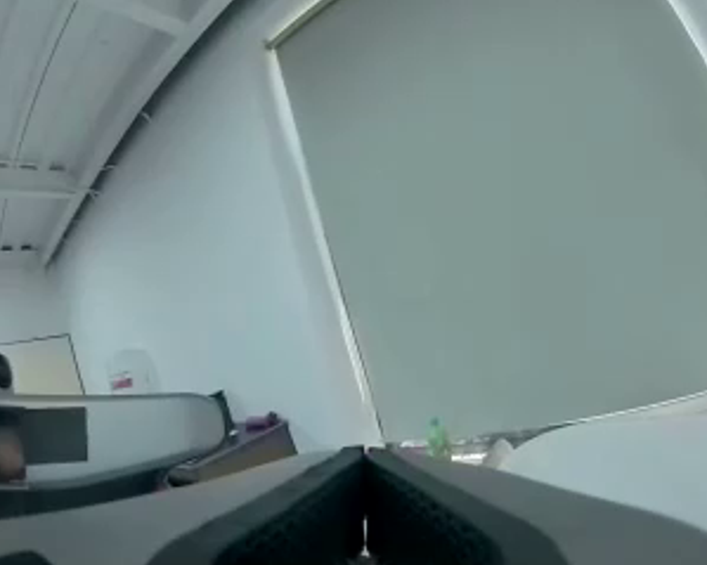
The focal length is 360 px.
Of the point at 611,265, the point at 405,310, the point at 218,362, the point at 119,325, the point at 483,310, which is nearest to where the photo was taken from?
the point at 611,265

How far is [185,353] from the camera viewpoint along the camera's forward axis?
199.9 centimetres

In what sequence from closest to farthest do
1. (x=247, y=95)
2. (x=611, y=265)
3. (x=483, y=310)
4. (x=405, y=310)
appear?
(x=611, y=265) → (x=483, y=310) → (x=405, y=310) → (x=247, y=95)

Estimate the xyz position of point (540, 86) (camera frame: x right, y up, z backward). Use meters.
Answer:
(0.629, 0.667, -1.036)

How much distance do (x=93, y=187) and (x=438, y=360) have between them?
3209 mm

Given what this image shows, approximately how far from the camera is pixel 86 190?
2694 millimetres

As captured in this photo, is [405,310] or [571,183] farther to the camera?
[405,310]

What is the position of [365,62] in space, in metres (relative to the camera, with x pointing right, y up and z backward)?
(0.046, 0.949, -1.400)

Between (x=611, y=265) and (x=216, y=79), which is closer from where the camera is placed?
(x=611, y=265)

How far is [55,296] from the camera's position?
3650mm

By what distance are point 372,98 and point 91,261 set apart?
9.615 ft

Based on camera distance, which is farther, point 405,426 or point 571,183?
point 405,426

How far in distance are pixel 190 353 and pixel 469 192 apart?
171.9cm

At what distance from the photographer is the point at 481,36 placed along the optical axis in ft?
3.68

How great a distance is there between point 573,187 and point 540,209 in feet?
0.42

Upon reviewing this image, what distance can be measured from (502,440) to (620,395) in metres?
0.44

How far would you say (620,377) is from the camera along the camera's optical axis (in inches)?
38.37

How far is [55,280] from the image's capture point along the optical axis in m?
3.66

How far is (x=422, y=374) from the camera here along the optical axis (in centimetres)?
137.4

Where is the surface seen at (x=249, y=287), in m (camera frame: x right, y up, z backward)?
(-0.485, -0.022, -1.634)

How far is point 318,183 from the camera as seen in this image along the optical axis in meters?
1.58

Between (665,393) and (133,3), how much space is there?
2.70m

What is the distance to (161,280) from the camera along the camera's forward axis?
2.09m
